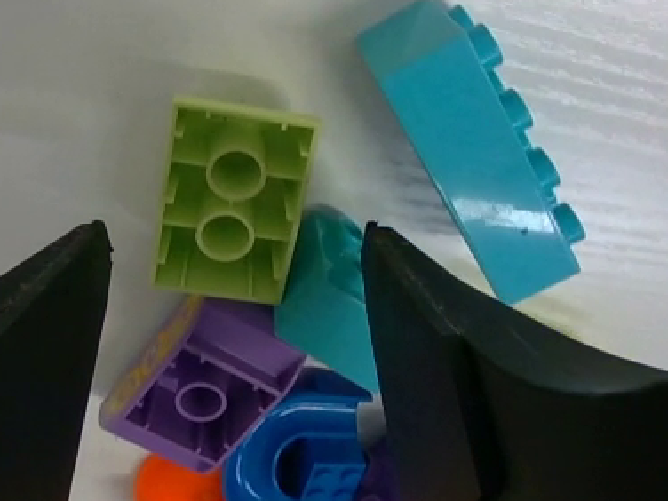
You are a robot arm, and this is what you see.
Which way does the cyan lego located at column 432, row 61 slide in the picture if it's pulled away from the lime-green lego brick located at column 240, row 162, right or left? right
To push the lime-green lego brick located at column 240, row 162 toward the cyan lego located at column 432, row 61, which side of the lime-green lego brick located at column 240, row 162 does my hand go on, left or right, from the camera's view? left
